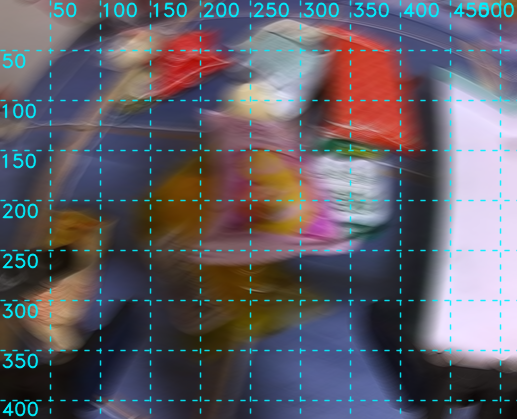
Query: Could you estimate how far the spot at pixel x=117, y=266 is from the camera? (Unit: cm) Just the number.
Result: 15.7
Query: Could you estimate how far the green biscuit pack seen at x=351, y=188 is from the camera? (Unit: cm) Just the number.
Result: 13.3
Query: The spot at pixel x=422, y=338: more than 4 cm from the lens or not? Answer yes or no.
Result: yes
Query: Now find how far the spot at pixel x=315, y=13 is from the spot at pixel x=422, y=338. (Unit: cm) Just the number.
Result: 36.7
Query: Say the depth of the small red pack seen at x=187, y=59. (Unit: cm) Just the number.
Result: 19.1
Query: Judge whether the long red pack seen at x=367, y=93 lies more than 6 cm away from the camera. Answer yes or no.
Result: yes
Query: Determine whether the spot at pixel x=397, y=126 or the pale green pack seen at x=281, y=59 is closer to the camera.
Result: spot at pixel x=397, y=126
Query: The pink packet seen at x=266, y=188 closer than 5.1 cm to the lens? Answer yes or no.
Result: no
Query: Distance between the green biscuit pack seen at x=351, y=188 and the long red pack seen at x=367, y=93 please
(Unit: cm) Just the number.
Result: 6.4
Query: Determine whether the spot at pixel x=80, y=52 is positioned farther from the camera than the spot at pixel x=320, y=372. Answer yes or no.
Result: yes
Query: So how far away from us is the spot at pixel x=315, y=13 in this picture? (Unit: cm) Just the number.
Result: 27.2
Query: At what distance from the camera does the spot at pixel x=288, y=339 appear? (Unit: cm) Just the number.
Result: 12.5
